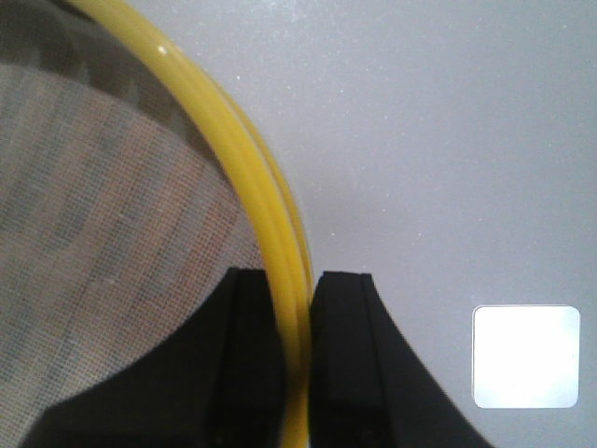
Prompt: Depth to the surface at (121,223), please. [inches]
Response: Looks like 6.1 inches.

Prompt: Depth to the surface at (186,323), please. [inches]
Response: Looks like 3.4 inches.

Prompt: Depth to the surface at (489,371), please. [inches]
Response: Looks like 6.3 inches.

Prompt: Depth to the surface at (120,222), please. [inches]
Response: Looks like 6.1 inches.

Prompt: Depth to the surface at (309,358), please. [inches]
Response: Looks like 3.7 inches.

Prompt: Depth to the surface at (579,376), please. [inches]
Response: Looks like 6.3 inches.

